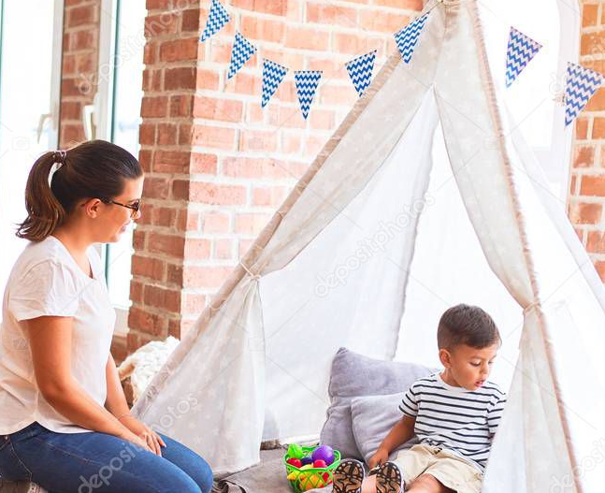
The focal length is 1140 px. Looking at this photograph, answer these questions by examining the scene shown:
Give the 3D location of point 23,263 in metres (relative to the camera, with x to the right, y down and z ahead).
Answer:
(-0.67, 0.04, 2.74)

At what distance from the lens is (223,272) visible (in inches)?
160

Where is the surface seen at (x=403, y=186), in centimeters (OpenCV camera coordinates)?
(32, -19, 357)

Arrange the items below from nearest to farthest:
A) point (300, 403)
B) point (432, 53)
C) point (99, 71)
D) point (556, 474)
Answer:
1. point (556, 474)
2. point (432, 53)
3. point (300, 403)
4. point (99, 71)

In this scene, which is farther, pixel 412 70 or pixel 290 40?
pixel 290 40

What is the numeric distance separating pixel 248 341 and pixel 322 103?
1.46 meters

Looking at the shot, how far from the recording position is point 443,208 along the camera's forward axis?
3620 millimetres

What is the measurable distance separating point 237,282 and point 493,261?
801 millimetres

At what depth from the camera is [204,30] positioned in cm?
393

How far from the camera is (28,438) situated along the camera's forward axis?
276 cm

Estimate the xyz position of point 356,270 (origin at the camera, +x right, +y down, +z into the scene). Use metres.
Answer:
(0.17, 0.08, 3.64)

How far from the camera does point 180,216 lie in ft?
13.1

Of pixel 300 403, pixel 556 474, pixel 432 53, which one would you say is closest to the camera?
pixel 556 474

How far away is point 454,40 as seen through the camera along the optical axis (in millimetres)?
3013

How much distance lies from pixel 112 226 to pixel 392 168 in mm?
1049

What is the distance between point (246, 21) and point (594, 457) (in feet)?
7.00

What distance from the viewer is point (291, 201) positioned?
3.20 meters

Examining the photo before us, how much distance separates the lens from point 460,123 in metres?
2.92

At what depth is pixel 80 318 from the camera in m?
2.76

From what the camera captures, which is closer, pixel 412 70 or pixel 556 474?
pixel 556 474

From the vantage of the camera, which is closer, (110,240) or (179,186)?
(110,240)

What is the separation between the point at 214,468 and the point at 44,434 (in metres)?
0.59

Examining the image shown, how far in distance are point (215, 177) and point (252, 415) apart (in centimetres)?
109
